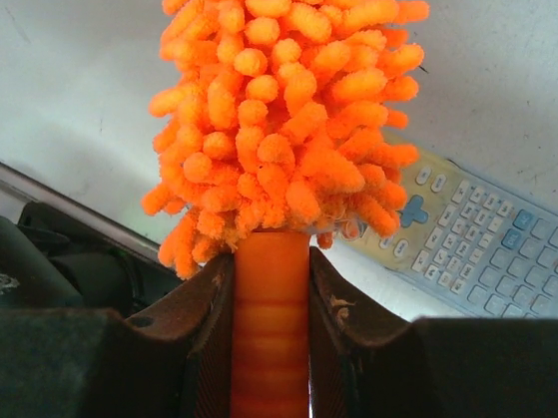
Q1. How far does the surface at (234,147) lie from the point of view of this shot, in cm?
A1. 11.0 centimeters

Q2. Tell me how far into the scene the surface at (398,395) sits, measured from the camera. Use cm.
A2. 4.4 centimeters

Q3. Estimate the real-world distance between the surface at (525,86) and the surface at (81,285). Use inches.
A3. 12.0 inches

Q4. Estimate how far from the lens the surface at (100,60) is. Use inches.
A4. 12.6 inches

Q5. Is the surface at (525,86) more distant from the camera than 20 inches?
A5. no

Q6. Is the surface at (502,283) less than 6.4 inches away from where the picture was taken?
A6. no

